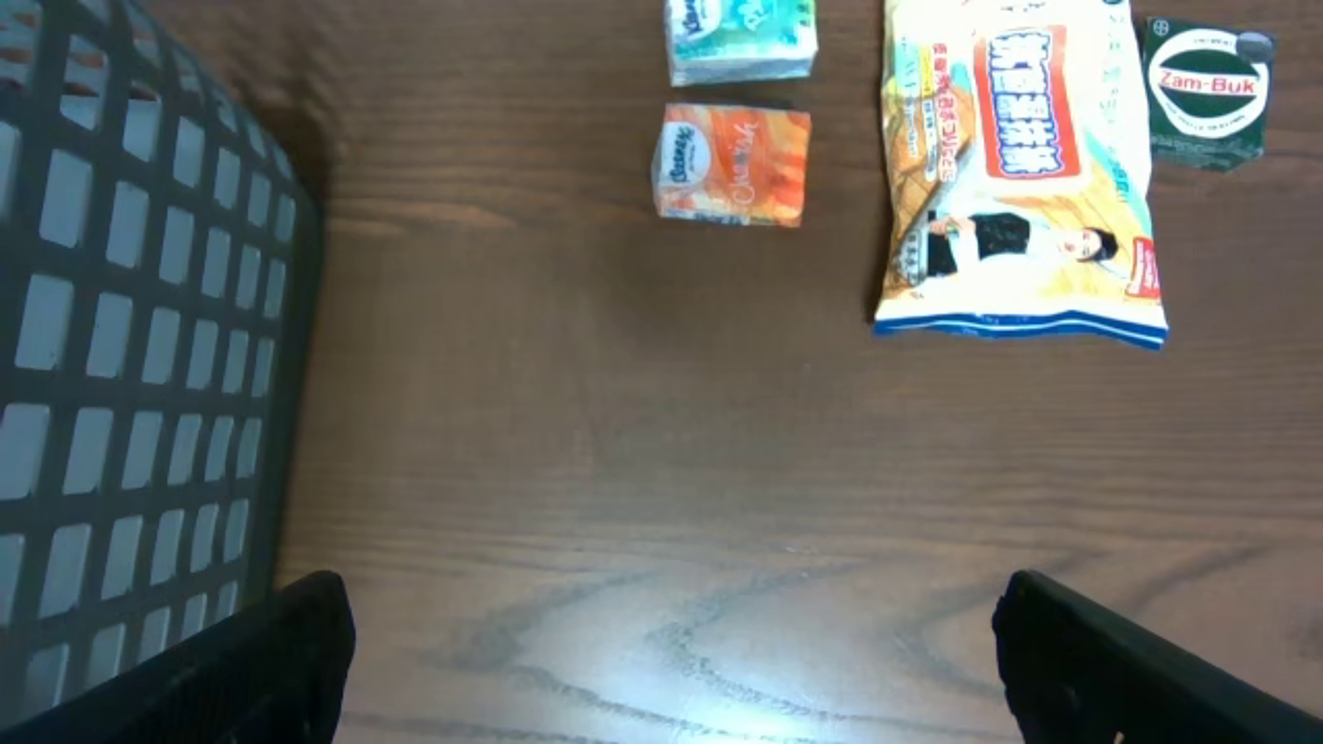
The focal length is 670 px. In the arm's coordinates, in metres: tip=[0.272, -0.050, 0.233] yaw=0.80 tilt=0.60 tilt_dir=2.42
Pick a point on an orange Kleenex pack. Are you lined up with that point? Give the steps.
Orange Kleenex pack: pixel (732, 147)
Going straight down, the gripper lands at: (678, 509)
Offset right in the image ≈ 0.025 m
Offset up in the image ≈ 0.175 m
Image right, in the arm's axes = (cos(yaw), sin(yaw)) = (cos(0.80), sin(0.80)) = (0.697, 0.717)
Image up, in the arm's axes = (-sin(yaw), cos(yaw)) = (-0.717, 0.697)
Move = offset right × image right + offset up × image up = 0.025 × (0.697, 0.717) + 0.175 × (-0.717, 0.697) = (-0.108, 0.140) m
Target = tip + move = (0.272, -0.050) + (-0.108, 0.140) = (0.164, 0.090) m
Length of the move = √((-0.108)² + 0.140²) = 0.177 m
Lined up (within 0.02 m)? 0.177 ≥ 0.02, so no
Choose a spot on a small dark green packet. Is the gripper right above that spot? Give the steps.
Small dark green packet: pixel (1206, 63)
Going straight down, the gripper lands at: (678, 509)
Offset right in the image ≈ 0.254 m
Offset up in the image ≈ 0.218 m
Image right, in the arm's axes = (cos(yaw), sin(yaw)) = (cos(0.80), sin(0.80)) = (0.697, 0.717)
Image up, in the arm's axes = (-sin(yaw), cos(yaw)) = (-0.717, 0.697)
Move = offset right × image right + offset up × image up = 0.254 × (0.697, 0.717) + 0.218 × (-0.717, 0.697) = (0.021, 0.334) m
Target = tip + move = (0.272, -0.050) + (0.021, 0.334) = (0.293, 0.284) m
Length of the move = √(0.021² + 0.334²) = 0.335 m
Lined up (within 0.02 m)? 0.335 ≥ 0.02, so no
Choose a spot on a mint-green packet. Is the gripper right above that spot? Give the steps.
Mint-green packet: pixel (736, 40)
Going straight down, the gripper lands at: (678, 509)
Offset right in the image ≈ 0.027 m
Offset up in the image ≈ 0.229 m
Image right, in the arm's axes = (cos(yaw), sin(yaw)) = (cos(0.80), sin(0.80)) = (0.697, 0.717)
Image up, in the arm's axes = (-sin(yaw), cos(yaw)) = (-0.717, 0.697)
Move = offset right × image right + offset up × image up = 0.027 × (0.697, 0.717) + 0.229 × (-0.717, 0.697) = (-0.145, 0.179) m
Target = tip + move = (0.272, -0.050) + (-0.145, 0.179) = (0.127, 0.129) m
Length of the move = √((-0.145)² + 0.179²) = 0.230 m
Lined up (within 0.02 m)? 0.230 ≥ 0.02, so no
